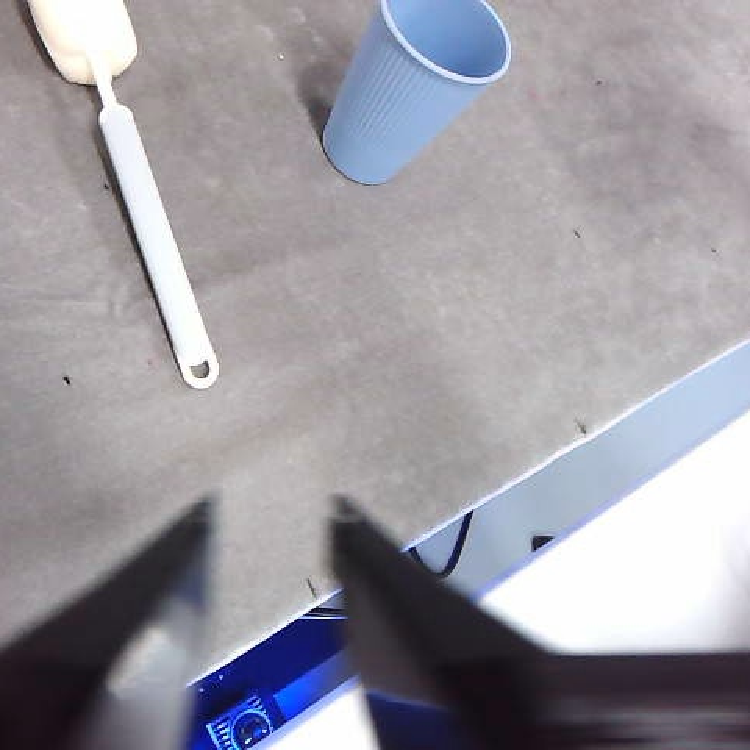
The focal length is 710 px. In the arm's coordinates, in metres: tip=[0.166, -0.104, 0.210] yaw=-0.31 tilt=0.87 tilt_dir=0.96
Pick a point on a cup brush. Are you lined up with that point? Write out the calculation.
Cup brush: pixel (124, 149)
Going straight down, the gripper lands at: (118, 641)
Gap right in the image ≈ -0.023 m
Gap up in the image ≈ 0.250 m
Image right, in the arm's axes = (cos(yaw), sin(yaw)) = (cos(-0.31), sin(-0.31)) = (0.952, -0.305)
Image up, in the arm's axes = (-sin(yaw), cos(yaw)) = (0.305, 0.952)
Move = gap right × image right + gap up × image up = -0.023 × (0.952, -0.305) + 0.250 × (0.305, 0.952) = (0.054, 0.245) m
Target = tip + move = (0.166, -0.104) + (0.054, 0.245) = (0.220, 0.141) m
Length of the move = √(0.054² + 0.245²) = 0.251 m
Lined up (within 0.02 m)? 0.251 ≥ 0.02, so no
